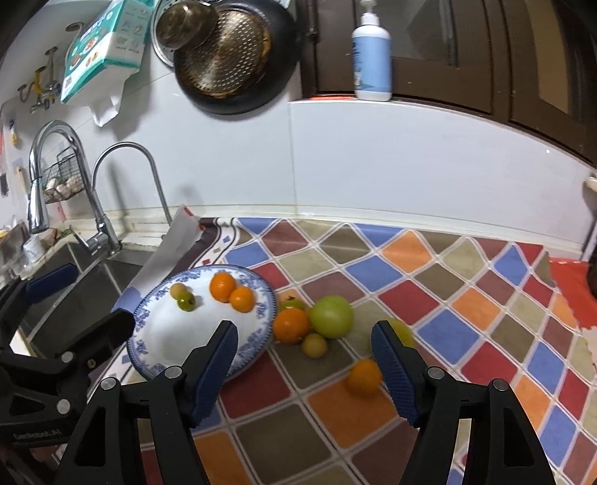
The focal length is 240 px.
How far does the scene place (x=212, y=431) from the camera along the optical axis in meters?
0.172

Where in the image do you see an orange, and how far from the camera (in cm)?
(290, 326), 25.0 cm

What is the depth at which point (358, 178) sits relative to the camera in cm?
39.1

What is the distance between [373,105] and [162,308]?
17.46 inches

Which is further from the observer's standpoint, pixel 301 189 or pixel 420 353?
pixel 301 189

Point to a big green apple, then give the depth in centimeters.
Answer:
(331, 316), 24.9 centimeters

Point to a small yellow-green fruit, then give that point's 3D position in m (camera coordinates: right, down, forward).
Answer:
(314, 344), at (0.016, 0.108, 0.241)

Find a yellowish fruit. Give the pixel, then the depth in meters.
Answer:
(404,332), 0.217 meters

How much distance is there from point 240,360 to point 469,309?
1.025 feet

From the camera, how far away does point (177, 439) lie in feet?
0.136

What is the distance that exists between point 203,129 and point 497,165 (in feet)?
1.750

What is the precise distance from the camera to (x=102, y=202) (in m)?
0.579

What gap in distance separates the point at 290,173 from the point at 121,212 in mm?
531

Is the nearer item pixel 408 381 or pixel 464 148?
pixel 408 381

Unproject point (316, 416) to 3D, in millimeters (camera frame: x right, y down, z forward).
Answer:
(16, 165, 188)

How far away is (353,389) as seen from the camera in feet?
0.674

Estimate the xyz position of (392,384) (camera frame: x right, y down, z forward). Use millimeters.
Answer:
(37, 56, 79)

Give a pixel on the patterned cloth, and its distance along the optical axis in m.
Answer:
(439,286), 0.322 m

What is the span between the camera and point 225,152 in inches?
16.53

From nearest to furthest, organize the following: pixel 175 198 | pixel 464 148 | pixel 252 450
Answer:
1. pixel 252 450
2. pixel 464 148
3. pixel 175 198

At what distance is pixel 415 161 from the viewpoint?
34.8 cm

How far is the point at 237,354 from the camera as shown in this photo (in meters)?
0.245

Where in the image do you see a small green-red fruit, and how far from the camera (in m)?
(292, 303), 0.289 m
